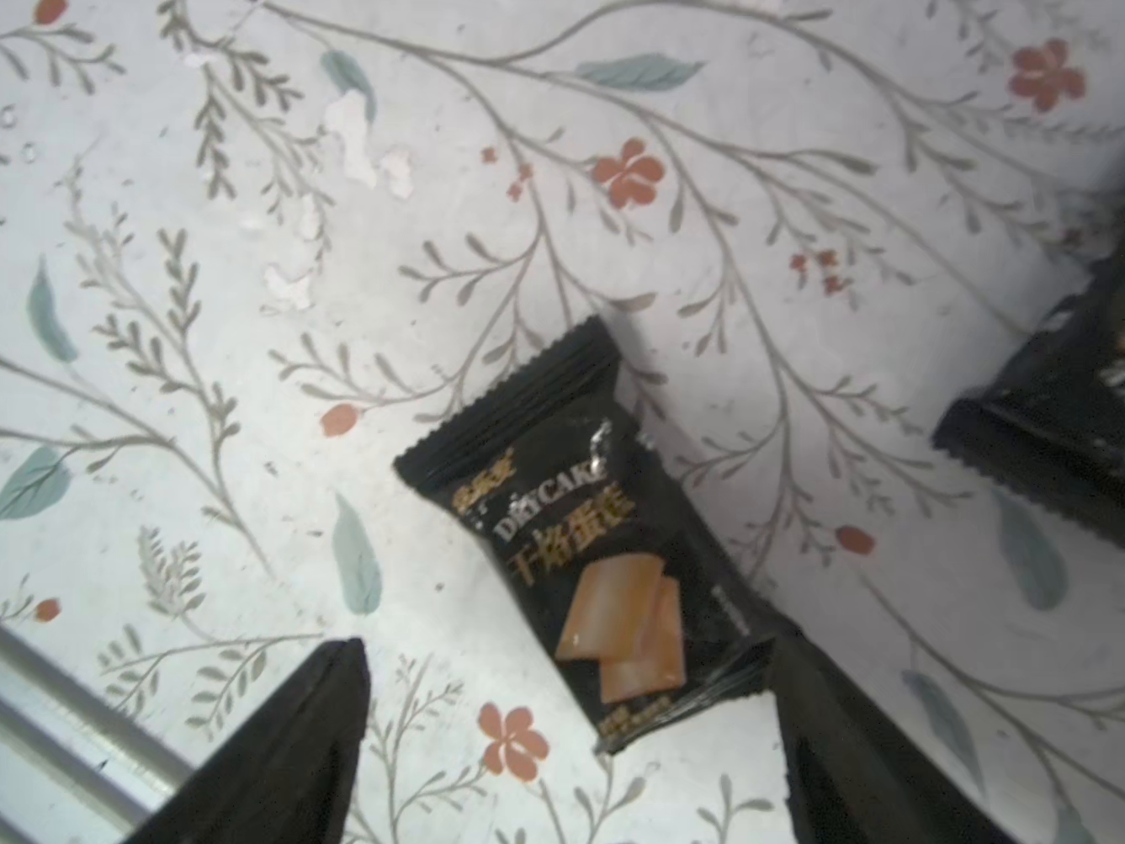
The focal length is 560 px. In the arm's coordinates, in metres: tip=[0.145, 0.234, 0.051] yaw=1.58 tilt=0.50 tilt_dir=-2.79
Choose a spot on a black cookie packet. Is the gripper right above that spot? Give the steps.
Black cookie packet: pixel (654, 627)
Going straight down, the gripper lands at: (588, 618)
Gap right in the image ≈ 0.013 m
Gap up in the image ≈ -0.001 m
Image right, in the arm's axes = (cos(yaw), sin(yaw)) = (cos(1.58), sin(1.58)) = (-0.009, 1.000)
Image up, in the arm's axes = (-sin(yaw), cos(yaw)) = (-1.000, -0.009)
Move = gap right × image right + gap up × image up = 0.013 × (-0.009, 1.000) + (-0.001) × (-1.000, -0.009) = (0.001, 0.013) m
Target = tip + move = (0.145, 0.234) + (0.001, 0.013) = (0.146, 0.247) m
Distance to move = √(0.001² + 0.013²) = 0.013 m
Lined up (within 0.02 m)? 0.013 < 0.02, so yes
